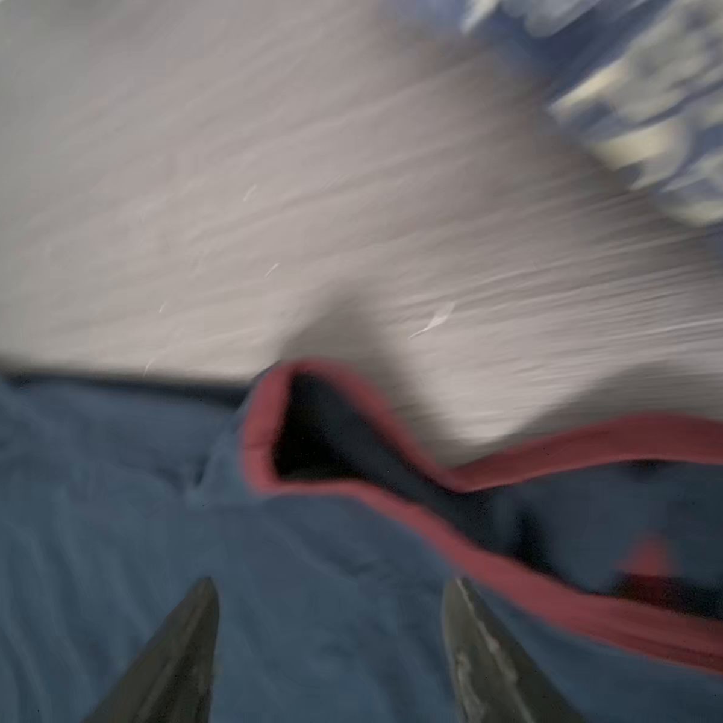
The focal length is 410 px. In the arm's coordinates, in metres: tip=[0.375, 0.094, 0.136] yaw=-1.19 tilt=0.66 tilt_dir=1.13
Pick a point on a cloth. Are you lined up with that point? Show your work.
Cloth: at (697, 585)
Where the gripper would land if lowered straight down: (444, 474)
Offset right in the picture ≈ 0.096 m
Offset up in the picture ≈ -0.031 m
Picture right, in the arm's axes = (cos(yaw), sin(yaw)) = (cos(-1.19), sin(-1.19)) = (0.372, -0.928)
Picture up, in the arm's axes = (-sin(yaw), cos(yaw)) = (0.928, 0.372)
Move = offset right * picture right + offset up * picture up = 0.096 * (0.372, -0.928) + (-0.031) * (0.928, 0.372) = (0.007, -0.101) m
New position = tip + move = (0.375, 0.094) + (0.007, -0.101) = (0.382, -0.007) m
Distance to move = sqrt(0.007^2 + (-0.101)^2) = 0.101 m
Lined up (within 0.02 m)? 0.101 >= 0.02, so no
